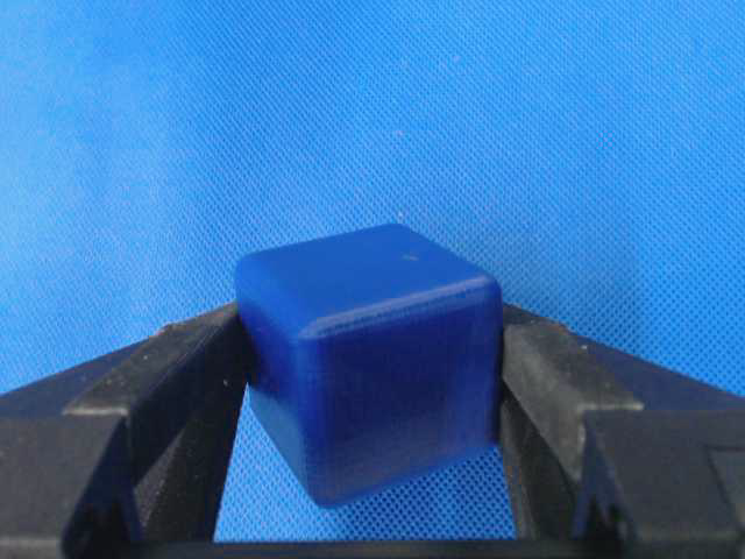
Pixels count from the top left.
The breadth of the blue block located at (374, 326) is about 1.9 inches.
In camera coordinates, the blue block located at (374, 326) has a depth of 4.5 inches.
